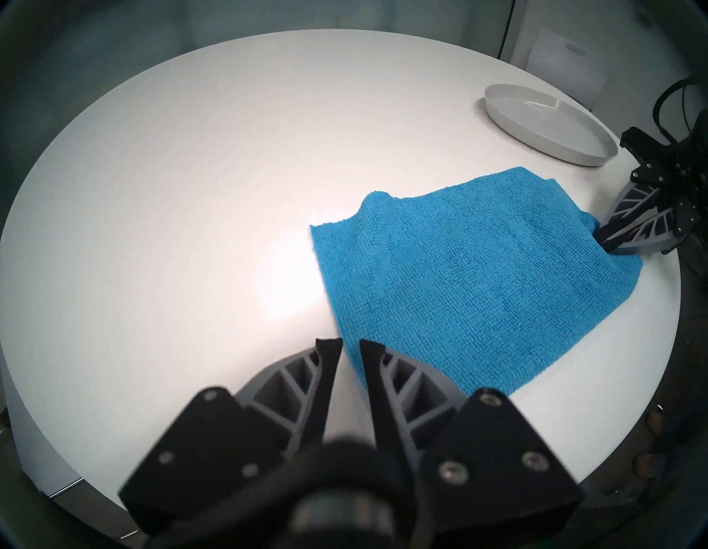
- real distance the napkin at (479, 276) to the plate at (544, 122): 31 centimeters
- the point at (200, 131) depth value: 26 centimeters
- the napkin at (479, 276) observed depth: 16 centimeters
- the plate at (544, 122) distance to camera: 32 centimeters
